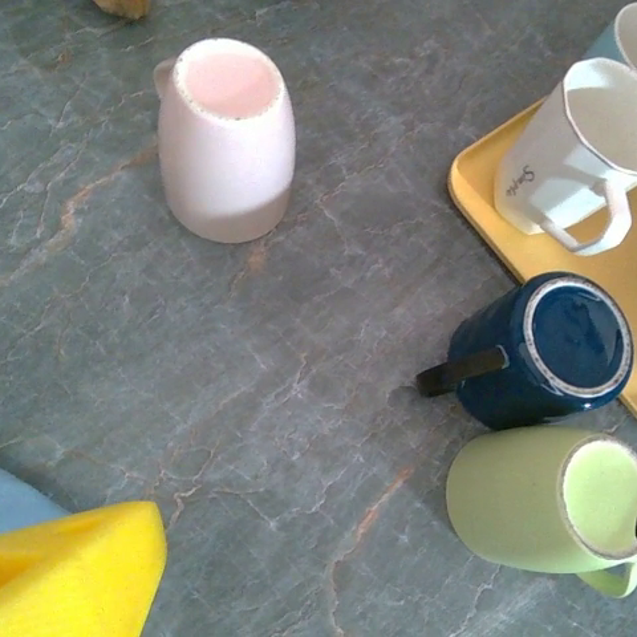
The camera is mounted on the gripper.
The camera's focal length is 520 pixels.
The pale pink mug located at (226, 140) — how wide is it in reality? Answer in a sentence. -> The pale pink mug located at (226, 140) is roughly 7.4 cm across.
Can you estimate how far the navy mug located at (552, 353) is from the green mug located at (531, 504)? Answer in a sentence. -> The actual distance between the green mug located at (531, 504) and the navy mug located at (552, 353) is close to 8.2 cm.
Tell me the distance from the viewpoint to the green mug located at (531, 504). Answer in a sentence. -> In this image, the depth of the green mug located at (531, 504) is roughly 25.3 cm.
